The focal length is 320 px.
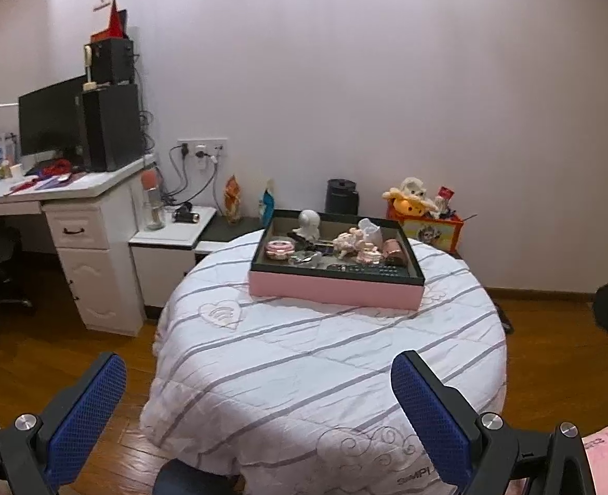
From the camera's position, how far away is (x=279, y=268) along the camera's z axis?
1.620ft

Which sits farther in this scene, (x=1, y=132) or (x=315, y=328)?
(x=1, y=132)

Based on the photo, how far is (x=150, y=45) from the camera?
118.9 cm

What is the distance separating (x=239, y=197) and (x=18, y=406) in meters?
1.451

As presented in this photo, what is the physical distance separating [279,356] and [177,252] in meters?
0.990

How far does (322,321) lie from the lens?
1.546 ft

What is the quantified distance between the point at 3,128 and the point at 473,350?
2.562 metres

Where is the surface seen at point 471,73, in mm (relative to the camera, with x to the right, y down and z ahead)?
(842, -832, 1237)

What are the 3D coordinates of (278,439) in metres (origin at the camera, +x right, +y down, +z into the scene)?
(-0.022, 0.211, 0.309)

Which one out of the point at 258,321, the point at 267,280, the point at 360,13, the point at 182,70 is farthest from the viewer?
the point at 182,70

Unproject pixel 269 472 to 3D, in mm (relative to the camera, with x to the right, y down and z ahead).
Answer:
(-32, 270, 316)

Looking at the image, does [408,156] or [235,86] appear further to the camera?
[408,156]

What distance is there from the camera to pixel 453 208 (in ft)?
5.080

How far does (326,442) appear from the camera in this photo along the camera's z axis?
0.300 m

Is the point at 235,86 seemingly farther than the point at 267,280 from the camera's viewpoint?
Yes

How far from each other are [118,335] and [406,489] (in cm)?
144.0

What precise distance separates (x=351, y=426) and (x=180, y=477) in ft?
0.951

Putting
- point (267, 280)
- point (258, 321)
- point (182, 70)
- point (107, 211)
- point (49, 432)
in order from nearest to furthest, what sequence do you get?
point (49, 432), point (258, 321), point (267, 280), point (107, 211), point (182, 70)

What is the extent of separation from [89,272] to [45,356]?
20.53 inches

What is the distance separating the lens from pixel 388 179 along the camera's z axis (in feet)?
4.910

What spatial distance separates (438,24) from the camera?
114.2 cm

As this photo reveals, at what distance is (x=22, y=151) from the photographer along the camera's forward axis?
1.209m

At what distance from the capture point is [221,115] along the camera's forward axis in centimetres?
136.9
